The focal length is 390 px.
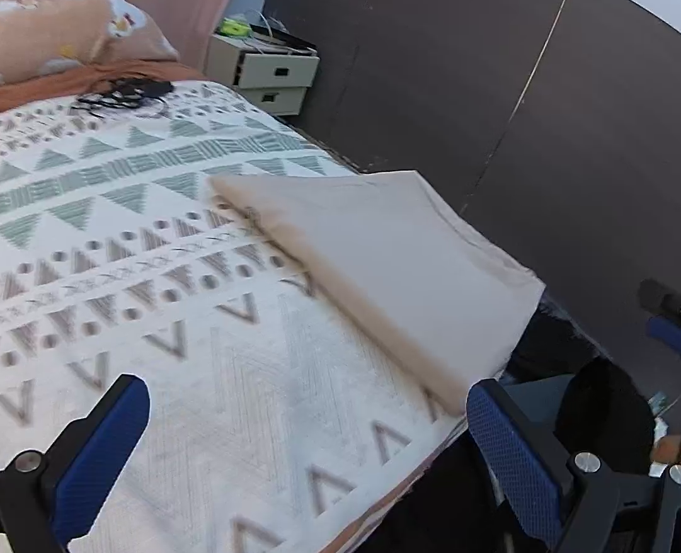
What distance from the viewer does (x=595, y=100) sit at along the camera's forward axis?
3.151 feet

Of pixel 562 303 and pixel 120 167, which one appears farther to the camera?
pixel 562 303

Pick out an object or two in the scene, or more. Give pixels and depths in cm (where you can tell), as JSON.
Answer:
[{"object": "white patterned cover", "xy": [55, 284], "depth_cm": 32.6}, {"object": "beige garment", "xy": [389, 258], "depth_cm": 46.9}, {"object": "black cable", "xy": [125, 94]}]

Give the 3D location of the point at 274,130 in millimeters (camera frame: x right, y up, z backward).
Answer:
(-131, 300, -748)

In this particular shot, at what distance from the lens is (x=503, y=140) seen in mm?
1217

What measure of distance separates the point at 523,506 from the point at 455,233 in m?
0.516

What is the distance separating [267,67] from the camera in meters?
1.399

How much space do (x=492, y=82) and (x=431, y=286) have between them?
106.8 centimetres

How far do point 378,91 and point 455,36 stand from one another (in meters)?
0.408

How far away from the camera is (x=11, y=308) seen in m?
0.284

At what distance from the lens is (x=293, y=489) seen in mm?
277

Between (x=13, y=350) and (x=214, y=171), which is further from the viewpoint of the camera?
(x=214, y=171)

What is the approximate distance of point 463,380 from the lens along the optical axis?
0.369 metres

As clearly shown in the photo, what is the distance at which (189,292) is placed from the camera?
0.383 m

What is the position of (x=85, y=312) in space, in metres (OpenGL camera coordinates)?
(-0.246, -0.037, -0.319)

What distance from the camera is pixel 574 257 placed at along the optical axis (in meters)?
1.180

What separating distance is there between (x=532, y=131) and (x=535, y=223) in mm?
318
